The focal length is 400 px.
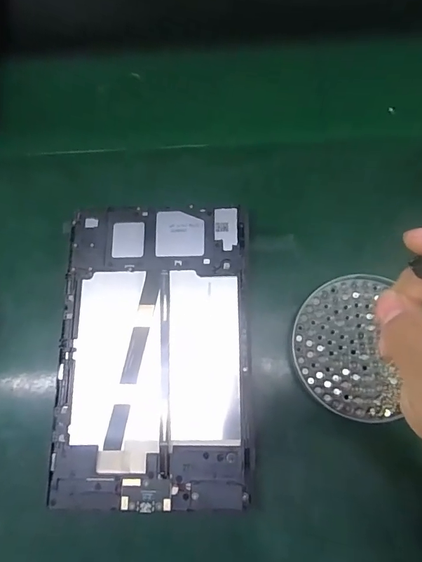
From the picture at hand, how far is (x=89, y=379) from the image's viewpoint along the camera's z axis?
1.053 feet

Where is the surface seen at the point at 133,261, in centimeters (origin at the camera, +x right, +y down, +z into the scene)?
(-6.7, -1.7, 34.4)

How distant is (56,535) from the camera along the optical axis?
314mm

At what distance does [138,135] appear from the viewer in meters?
0.401

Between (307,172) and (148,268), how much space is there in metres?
0.176

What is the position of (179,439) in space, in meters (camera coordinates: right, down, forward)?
(-0.024, 0.121, 0.306)

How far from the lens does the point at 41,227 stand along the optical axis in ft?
1.294

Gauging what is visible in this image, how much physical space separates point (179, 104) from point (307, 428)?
331 millimetres

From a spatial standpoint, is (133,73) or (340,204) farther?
(133,73)

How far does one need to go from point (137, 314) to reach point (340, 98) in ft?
0.984

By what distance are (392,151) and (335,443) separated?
27.2 centimetres

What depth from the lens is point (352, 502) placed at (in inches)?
12.34

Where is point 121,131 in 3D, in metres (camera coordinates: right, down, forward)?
(-0.090, -0.151, 0.403)

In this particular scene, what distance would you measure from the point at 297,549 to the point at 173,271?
9.34 inches

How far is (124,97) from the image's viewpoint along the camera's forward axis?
415 millimetres

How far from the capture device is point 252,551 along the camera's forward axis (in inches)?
11.92

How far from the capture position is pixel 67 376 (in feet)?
1.057

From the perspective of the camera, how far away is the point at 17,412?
1.126ft

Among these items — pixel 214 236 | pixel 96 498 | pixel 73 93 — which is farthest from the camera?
pixel 73 93

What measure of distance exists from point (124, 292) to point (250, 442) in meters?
0.157

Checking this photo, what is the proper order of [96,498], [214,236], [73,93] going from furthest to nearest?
[73,93] → [214,236] → [96,498]

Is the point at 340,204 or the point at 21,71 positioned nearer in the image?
the point at 340,204
